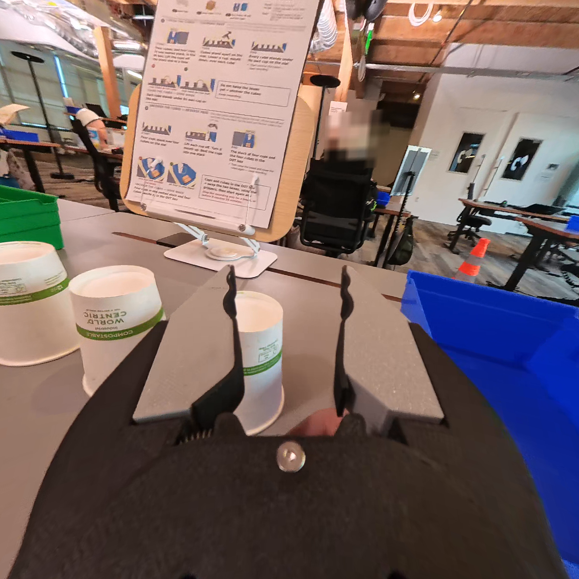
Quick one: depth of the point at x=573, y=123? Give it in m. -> Approximately 4.9 m.
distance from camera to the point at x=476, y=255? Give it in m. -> Approximately 1.5 m.
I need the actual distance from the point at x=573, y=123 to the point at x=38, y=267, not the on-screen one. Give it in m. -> Approximately 8.2 m.
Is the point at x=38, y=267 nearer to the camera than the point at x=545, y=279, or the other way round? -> The point at x=38, y=267.
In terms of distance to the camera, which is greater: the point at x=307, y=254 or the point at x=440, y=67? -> The point at x=440, y=67.
